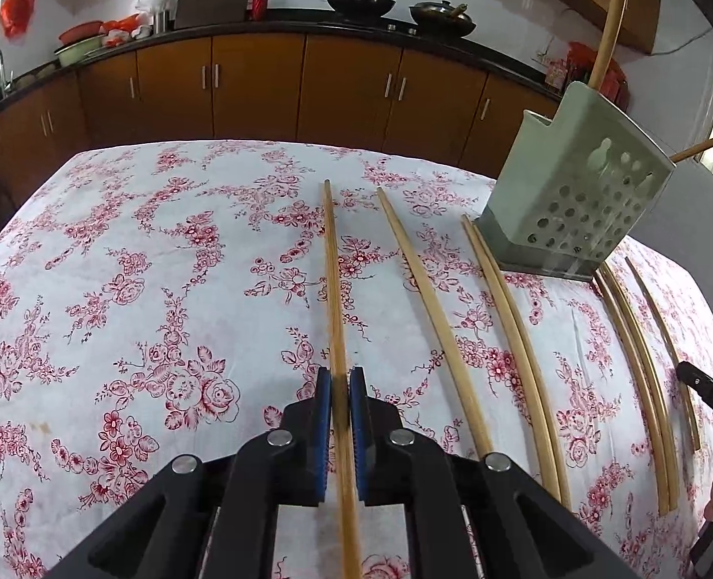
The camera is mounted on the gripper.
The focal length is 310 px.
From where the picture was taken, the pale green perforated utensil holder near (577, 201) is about 6.4in away.
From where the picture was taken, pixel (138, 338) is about 4.8in away.
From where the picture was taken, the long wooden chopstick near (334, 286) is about 6.4in away.
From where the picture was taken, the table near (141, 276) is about 5.7in away.
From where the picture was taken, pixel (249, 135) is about 46.7in away.
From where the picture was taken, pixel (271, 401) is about 4.7in away.
